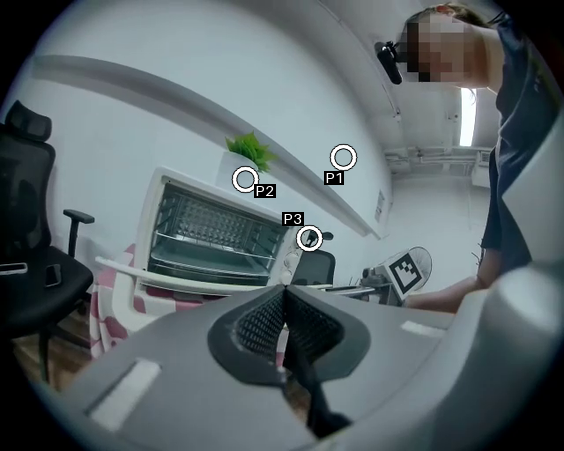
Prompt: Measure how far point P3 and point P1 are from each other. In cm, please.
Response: 94.4

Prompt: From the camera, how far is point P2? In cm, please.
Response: 33.0

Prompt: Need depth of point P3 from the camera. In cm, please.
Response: 111.4

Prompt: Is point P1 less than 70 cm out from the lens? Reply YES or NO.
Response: NO

